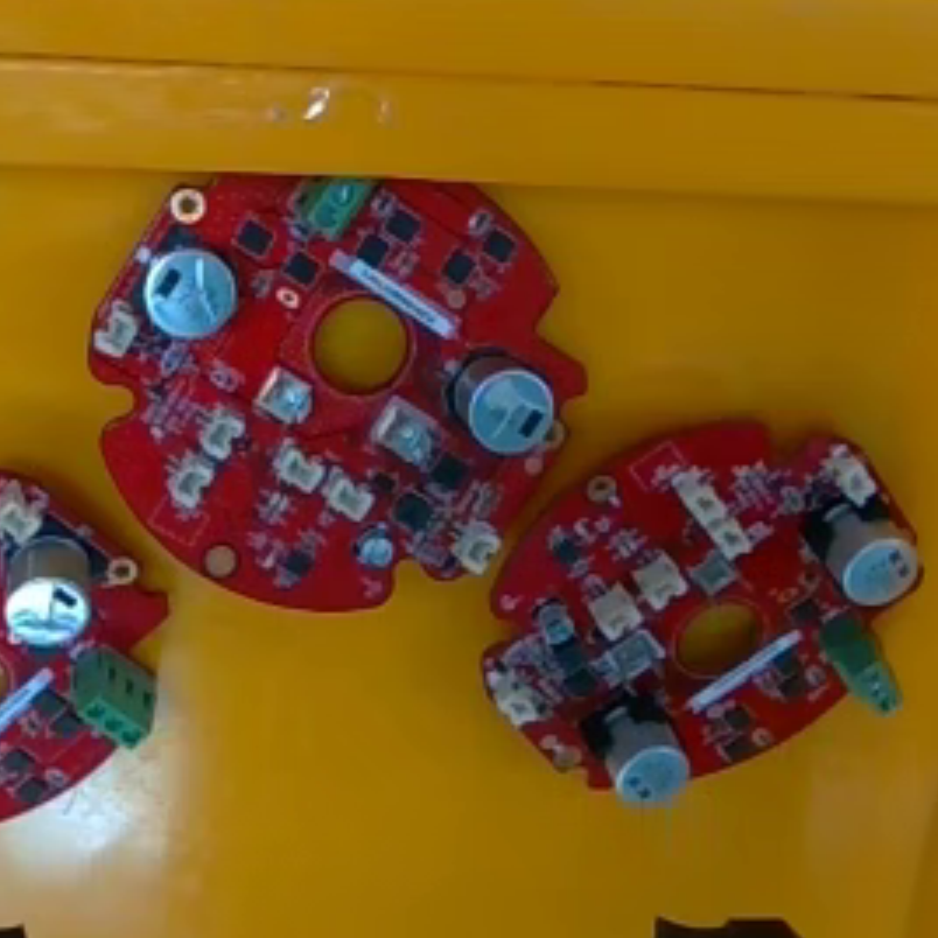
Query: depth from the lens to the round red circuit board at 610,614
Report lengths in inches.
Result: around 10.8 in
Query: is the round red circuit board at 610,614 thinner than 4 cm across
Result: no
